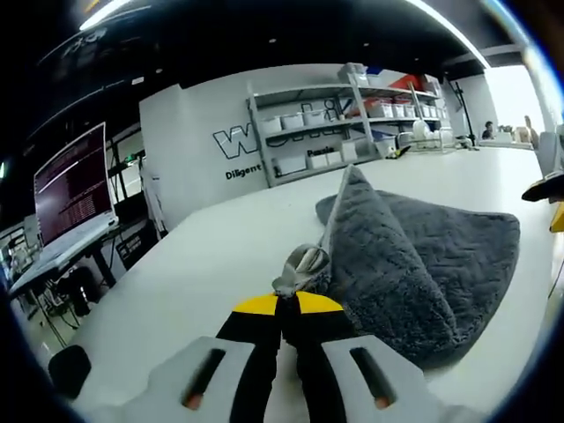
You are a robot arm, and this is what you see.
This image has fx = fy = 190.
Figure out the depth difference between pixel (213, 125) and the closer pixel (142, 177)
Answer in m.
0.50 m.
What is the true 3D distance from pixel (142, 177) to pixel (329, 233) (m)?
2.65 m.
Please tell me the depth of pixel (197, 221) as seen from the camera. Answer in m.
0.74 m.
